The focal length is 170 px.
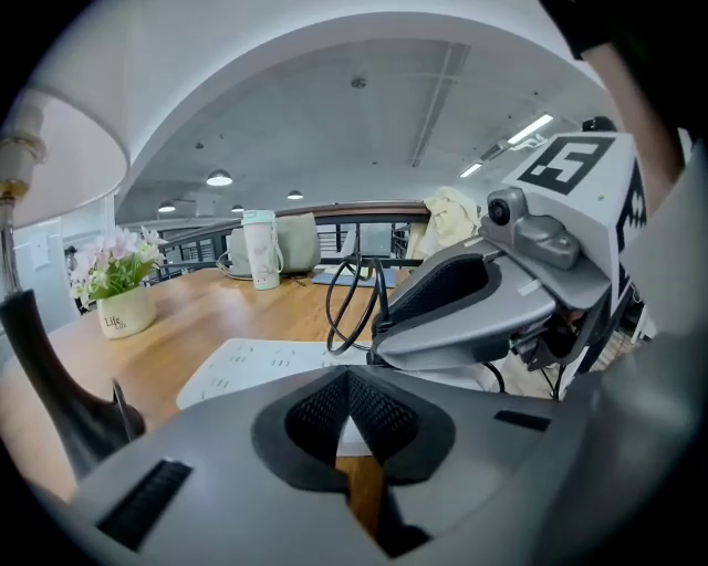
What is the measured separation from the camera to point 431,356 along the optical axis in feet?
0.264

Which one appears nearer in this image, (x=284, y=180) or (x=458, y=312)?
(x=458, y=312)

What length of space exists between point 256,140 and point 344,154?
233.6 cm

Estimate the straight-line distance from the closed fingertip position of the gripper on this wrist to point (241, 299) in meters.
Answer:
0.338

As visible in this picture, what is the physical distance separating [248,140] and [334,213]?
13.798 feet

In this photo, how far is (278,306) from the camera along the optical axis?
29.8 centimetres

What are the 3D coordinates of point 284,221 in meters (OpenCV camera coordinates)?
(-0.198, -0.188, 0.471)

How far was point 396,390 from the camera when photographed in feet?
0.230

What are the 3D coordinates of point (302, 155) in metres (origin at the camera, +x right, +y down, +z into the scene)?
(-1.293, -3.505, 3.799)

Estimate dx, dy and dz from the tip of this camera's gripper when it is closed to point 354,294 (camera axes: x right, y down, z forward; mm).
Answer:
(2, -29, 240)

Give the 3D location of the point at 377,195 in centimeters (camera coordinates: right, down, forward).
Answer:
(97.2, -309.5, 538.4)

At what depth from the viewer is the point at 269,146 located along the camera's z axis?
10.201 ft

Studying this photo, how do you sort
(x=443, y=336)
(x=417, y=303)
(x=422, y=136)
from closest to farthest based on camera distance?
(x=443, y=336) < (x=417, y=303) < (x=422, y=136)

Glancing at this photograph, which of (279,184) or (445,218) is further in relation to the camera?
(279,184)

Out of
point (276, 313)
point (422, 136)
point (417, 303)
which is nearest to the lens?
point (417, 303)

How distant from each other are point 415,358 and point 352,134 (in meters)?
4.622

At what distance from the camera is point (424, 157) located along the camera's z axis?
4054 mm

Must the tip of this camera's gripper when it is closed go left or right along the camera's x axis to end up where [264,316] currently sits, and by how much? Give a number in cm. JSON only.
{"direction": "left", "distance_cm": 15.1}

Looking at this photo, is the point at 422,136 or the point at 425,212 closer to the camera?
the point at 425,212

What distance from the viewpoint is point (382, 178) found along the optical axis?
493.8 cm

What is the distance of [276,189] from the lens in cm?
518.6

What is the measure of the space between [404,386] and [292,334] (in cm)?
17.5

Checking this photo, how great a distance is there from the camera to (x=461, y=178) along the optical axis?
4.522m

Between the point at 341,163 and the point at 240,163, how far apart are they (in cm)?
291.3

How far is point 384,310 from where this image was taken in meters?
0.111

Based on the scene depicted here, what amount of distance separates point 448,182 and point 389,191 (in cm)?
210.2

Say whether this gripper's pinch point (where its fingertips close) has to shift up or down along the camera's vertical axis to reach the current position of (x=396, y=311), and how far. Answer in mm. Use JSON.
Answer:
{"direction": "up", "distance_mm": 34}
